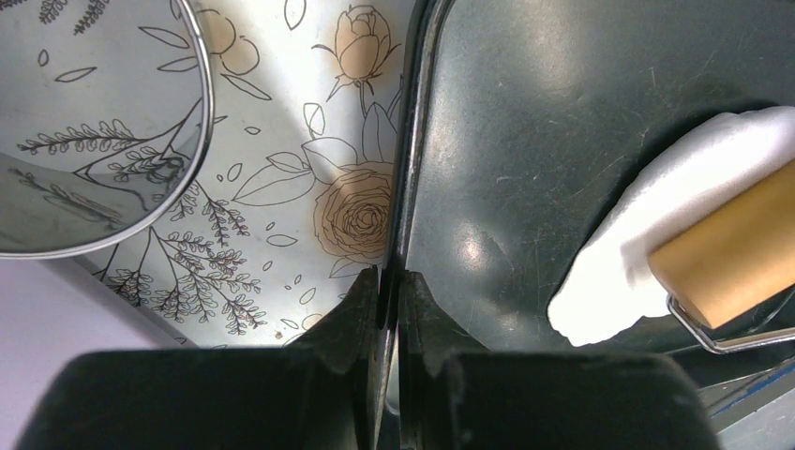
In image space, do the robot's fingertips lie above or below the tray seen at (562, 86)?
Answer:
The robot's fingertips appear below the tray seen at (562, 86) in the picture.
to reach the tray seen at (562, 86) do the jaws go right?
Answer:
Yep
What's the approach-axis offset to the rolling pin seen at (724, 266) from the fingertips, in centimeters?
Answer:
For the fingertips to be even with the rolling pin seen at (724, 266), the arm must advance 1.6 cm.
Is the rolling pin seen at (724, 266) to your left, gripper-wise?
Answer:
Nope
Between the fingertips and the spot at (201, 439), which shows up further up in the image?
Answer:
In the image, the fingertips appear further up.
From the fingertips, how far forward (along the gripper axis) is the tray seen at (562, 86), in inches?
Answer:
Depth-wise, along the approach, the tray seen at (562, 86) lies in front of the fingers by 1.7 in.
